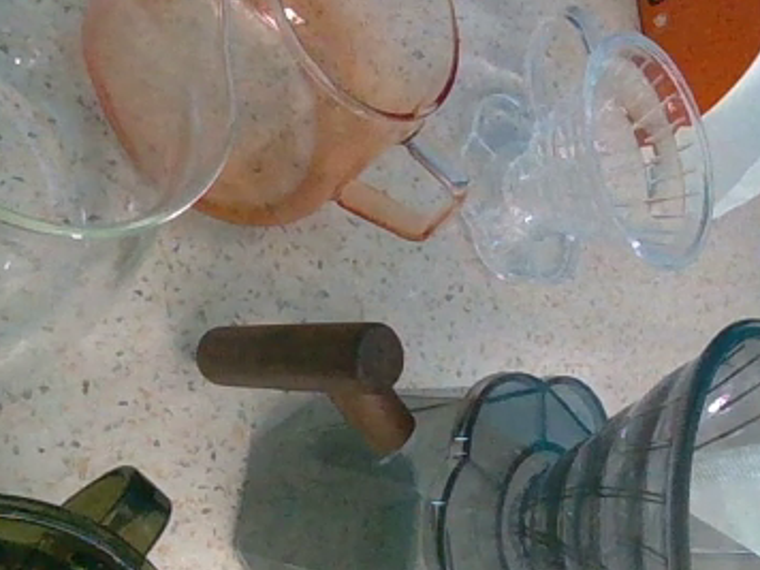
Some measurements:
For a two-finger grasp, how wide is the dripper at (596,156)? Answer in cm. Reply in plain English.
The physical width of the dripper at (596,156) comes out to 12 cm.

